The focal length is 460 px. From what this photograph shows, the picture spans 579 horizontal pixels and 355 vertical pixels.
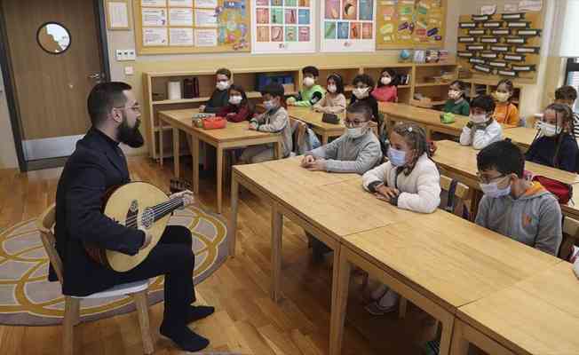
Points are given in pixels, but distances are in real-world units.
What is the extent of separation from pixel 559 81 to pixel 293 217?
587 cm

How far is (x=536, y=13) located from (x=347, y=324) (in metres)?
5.87

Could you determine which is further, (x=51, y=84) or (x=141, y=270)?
(x=51, y=84)

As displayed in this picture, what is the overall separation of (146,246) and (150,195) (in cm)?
23

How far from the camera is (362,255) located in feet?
5.97

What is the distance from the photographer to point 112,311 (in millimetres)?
2627

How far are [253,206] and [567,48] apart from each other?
5060 mm

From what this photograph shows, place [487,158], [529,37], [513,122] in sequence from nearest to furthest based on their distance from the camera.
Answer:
[487,158] → [513,122] → [529,37]

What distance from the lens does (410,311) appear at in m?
2.64

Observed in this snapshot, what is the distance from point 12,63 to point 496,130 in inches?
209

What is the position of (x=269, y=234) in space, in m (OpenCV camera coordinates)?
(-0.16, 0.45, 3.64)

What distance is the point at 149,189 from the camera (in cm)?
210

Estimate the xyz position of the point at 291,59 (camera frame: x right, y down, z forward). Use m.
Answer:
(0.03, -1.65, 6.48)

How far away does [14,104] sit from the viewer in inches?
204

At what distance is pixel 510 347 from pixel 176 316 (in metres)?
1.55

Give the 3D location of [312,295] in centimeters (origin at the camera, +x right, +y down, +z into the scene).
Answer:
(14, 71, 280)

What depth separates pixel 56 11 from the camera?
549 centimetres

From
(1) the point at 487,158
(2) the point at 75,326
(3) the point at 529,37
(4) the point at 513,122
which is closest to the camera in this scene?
(1) the point at 487,158

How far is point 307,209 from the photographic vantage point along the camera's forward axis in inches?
88.4

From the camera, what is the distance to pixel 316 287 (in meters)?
2.89

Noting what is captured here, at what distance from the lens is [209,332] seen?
8.01ft

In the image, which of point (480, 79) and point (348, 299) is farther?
point (480, 79)

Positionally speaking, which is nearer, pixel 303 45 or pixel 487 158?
pixel 487 158
